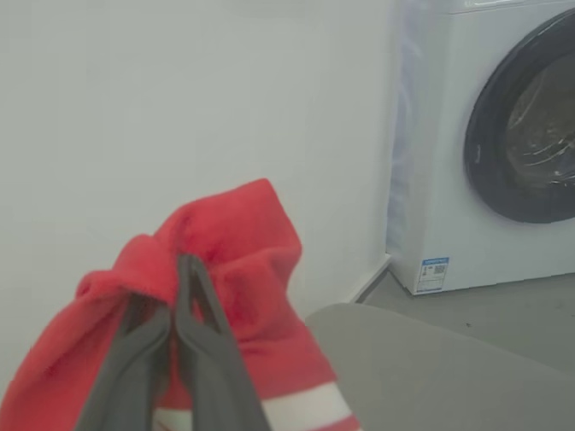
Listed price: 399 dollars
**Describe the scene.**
A gripper holds a bunched red cloth with a white stripe in the foreground. Behind it are a rounded grey surface and a plain pale wall. A front-loading washing machine with a dark round door stands on the grey floor at the right.

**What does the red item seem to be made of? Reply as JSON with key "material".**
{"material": "fabric"}

**Relative to the camera, is pixel 148,35 farther off than the washing machine @ 554,113? Return JSON.**
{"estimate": false}

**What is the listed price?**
The listed price is 399 dollars.

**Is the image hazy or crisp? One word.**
Hazy

